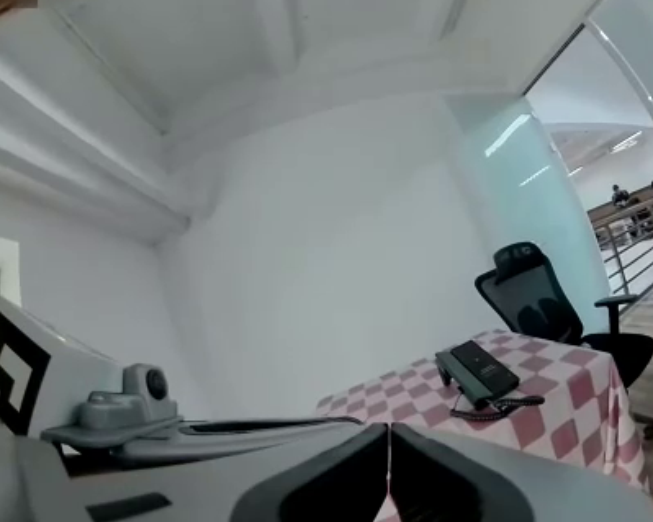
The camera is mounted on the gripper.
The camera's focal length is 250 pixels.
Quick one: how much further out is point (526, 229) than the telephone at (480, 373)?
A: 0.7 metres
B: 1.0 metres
B
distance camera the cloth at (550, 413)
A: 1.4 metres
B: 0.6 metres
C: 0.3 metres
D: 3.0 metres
C
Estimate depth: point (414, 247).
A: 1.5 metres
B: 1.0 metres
A
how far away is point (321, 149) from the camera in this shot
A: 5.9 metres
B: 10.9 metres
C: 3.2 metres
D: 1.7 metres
D
